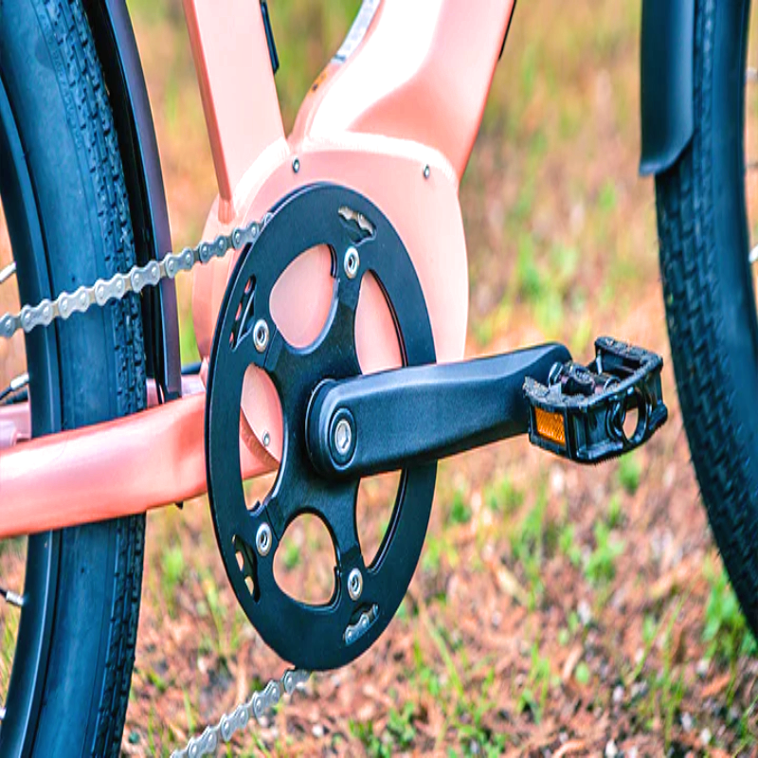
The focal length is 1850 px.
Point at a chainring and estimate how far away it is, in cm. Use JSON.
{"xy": [297, 388], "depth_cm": 70.0}
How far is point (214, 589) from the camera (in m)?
0.945
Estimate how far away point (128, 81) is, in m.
0.658
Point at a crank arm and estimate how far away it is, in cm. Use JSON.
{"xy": [422, 412], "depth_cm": 72.8}
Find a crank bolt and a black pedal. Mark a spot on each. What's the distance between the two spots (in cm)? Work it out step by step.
Crank bolt: pixel (342, 437), depth ≈ 70.3 cm
Black pedal: pixel (598, 404), depth ≈ 72.0 cm
Offset across the image ≈ 10.0 cm
Depth offset = 72.0 − 70.3 = 1.7 cm
Distance = √(offset across the image² + depth offset²) = √(10.0² + 1.7²) = 10.1 cm
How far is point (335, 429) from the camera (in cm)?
70.0
